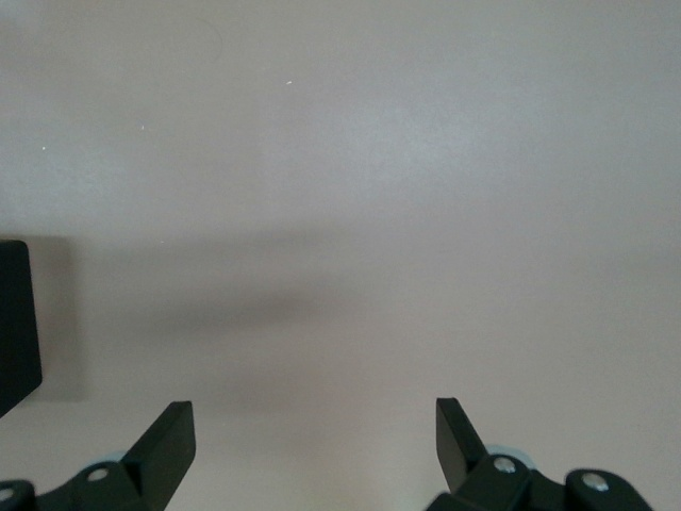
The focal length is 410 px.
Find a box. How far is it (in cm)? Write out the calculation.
Position in the image: (16, 319)
Edges: (21, 241), (21, 401)
Span in pixels = 401 - 241 = 160 px
Actual span ~ 22.0 cm
Depth = focal length * actual span / span in pixels = 410 * 22.0 / 160 = 56.4 cm
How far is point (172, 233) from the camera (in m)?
0.573
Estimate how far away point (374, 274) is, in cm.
58.2
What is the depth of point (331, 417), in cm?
62.1
